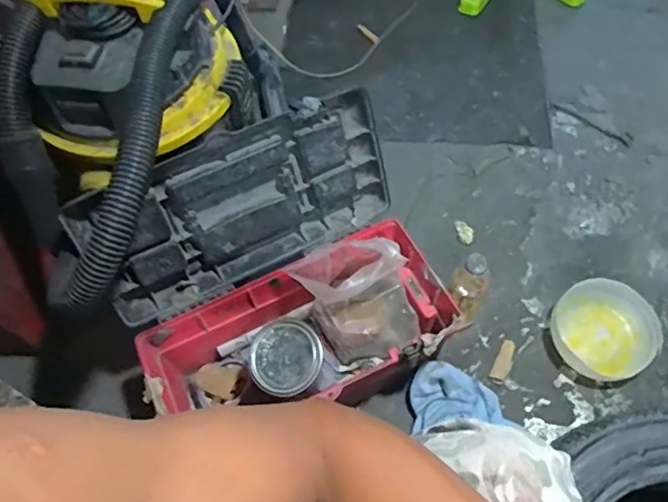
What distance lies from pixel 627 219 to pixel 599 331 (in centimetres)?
25.0

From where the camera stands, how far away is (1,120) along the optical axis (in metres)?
0.706

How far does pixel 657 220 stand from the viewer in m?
1.019

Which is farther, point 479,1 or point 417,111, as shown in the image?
point 479,1

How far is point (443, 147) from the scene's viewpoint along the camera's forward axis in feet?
3.775

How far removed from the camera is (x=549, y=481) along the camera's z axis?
372 millimetres

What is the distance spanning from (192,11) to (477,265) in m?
0.511

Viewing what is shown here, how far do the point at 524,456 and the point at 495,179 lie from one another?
774 millimetres

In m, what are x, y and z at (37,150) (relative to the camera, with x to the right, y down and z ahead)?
(-0.376, -0.128, 0.687)

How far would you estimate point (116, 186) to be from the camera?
0.557m

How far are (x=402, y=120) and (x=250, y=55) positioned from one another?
352 millimetres

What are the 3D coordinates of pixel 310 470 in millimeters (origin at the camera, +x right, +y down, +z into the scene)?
(-14, 128, 318)

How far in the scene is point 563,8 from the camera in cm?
134.3

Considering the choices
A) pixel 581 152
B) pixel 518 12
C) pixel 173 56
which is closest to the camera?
pixel 173 56

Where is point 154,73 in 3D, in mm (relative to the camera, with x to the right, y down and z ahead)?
(-199, -197, 602)

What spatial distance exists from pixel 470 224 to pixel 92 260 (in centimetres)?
69.5

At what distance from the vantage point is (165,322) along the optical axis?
77.6 centimetres

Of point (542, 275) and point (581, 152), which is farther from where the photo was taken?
point (581, 152)

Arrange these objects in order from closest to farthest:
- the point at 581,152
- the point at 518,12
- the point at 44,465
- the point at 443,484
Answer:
the point at 44,465 → the point at 443,484 → the point at 581,152 → the point at 518,12

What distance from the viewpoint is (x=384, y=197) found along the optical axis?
0.862m

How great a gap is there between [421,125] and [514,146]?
199 millimetres

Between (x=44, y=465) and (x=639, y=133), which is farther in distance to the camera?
(x=639, y=133)

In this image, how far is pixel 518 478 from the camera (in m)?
0.368
